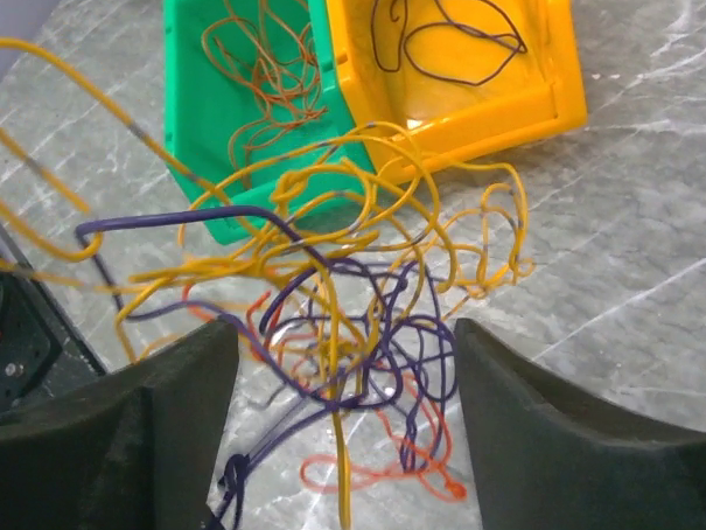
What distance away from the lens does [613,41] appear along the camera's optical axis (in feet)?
1.003

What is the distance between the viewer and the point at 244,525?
0.312 m

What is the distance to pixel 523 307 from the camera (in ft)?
0.926

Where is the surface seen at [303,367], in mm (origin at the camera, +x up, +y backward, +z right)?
(-66, -326, -31)

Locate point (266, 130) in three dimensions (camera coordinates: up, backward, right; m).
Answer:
(0.102, -0.384, -0.065)

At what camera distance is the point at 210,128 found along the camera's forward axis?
1.156 ft

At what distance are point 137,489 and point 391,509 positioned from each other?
0.226 m

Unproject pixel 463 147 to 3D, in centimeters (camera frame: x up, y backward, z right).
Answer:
(6.7, -28.6, 6.3)

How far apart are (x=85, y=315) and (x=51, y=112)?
244 millimetres

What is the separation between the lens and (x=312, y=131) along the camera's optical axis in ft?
1.225

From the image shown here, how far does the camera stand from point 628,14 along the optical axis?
0.306 meters

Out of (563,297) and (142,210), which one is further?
(142,210)

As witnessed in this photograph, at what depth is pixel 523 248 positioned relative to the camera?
0.958ft

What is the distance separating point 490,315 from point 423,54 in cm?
19.2

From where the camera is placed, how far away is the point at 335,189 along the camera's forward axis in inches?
12.33

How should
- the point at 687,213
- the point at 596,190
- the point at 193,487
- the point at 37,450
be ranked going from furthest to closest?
the point at 596,190, the point at 687,213, the point at 193,487, the point at 37,450

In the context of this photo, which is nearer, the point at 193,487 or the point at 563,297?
the point at 193,487

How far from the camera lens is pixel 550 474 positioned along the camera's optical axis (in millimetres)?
70

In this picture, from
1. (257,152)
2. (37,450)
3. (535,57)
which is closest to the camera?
(37,450)

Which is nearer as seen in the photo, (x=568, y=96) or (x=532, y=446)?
(x=532, y=446)

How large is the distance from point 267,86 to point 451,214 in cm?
18.4

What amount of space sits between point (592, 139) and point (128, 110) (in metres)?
0.401

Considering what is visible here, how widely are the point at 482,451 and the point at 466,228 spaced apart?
0.213 metres
